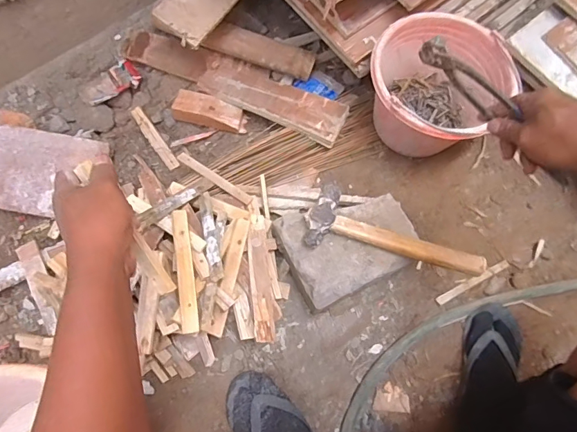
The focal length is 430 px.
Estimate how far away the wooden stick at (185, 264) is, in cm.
66.0
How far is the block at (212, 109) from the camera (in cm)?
89.0
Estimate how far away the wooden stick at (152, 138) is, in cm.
87.0
